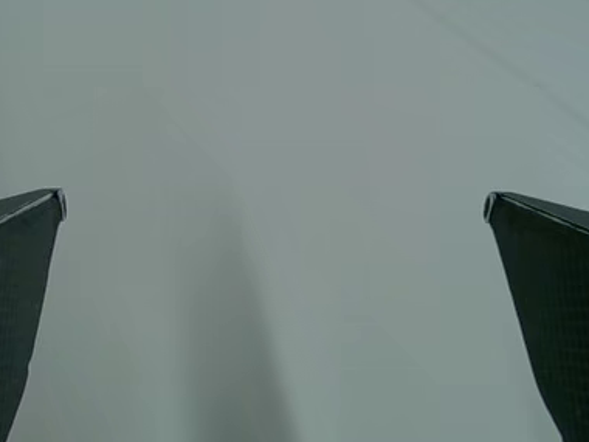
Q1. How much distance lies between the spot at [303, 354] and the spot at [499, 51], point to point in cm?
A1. 18.5 centimetres.

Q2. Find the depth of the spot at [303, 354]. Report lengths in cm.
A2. 15.6 centimetres.

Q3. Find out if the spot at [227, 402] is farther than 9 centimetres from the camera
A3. Yes.

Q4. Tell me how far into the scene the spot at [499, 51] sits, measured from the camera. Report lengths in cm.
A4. 27.5 centimetres.

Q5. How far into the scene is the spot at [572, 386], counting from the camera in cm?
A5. 8.2 centimetres.

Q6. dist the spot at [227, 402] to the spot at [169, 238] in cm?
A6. 4.6 centimetres.

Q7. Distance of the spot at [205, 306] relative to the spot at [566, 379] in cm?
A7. 9.2 centimetres.

